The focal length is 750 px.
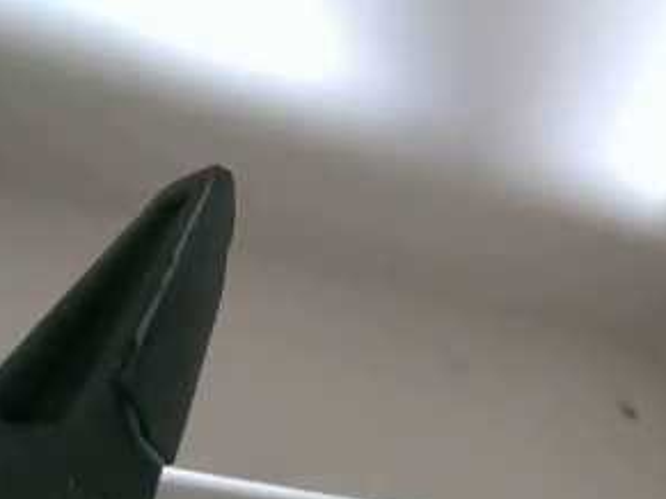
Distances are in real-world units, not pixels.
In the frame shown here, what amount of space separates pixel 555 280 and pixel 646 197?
56mm

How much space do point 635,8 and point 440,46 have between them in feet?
0.28

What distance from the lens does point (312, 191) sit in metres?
0.33

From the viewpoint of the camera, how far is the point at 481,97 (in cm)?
30.9

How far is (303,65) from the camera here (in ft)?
1.01

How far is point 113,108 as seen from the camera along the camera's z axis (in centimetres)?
32.0

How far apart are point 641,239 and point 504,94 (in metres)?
0.09

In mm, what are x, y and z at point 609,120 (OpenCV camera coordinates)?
(121, -57, 311)

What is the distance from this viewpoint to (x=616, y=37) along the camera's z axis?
299 millimetres

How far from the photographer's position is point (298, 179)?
0.32m

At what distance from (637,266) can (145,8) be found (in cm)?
23.7

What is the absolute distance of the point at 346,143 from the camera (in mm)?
318

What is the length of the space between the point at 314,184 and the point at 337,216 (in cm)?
1.7

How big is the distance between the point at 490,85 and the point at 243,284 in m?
0.13

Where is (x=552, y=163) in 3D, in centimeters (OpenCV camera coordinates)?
(9.7, -3.8, 31.8)

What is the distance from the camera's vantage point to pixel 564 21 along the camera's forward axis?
0.975 feet

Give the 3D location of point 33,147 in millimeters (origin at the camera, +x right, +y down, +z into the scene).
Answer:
(-119, -42, 327)

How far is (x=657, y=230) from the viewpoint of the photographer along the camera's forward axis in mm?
325
